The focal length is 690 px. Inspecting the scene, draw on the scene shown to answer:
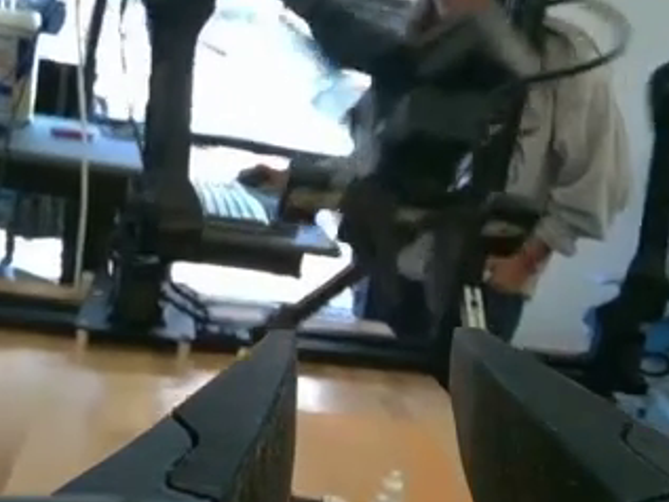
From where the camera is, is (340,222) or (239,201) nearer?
(340,222)

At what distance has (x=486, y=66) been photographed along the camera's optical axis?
493 millimetres

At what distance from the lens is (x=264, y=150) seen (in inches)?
131.27

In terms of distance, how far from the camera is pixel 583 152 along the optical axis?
4.421 ft

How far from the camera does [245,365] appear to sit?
3.52 inches

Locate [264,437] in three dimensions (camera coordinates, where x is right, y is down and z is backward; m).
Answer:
(-0.008, 0.022, -0.079)

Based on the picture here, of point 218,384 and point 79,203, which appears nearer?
point 218,384

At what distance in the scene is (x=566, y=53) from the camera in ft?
4.34

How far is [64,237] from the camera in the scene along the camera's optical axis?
105.0cm

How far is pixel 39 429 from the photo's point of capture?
0.53 meters

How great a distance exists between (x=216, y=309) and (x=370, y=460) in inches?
12.30

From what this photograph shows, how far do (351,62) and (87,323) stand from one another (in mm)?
396

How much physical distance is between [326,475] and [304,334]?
272mm

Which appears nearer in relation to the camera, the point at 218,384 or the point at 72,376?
the point at 218,384

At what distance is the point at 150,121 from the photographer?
2.257 ft

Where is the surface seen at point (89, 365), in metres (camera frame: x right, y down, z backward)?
(-0.242, 0.113, -0.661)

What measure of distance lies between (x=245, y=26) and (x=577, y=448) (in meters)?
3.36
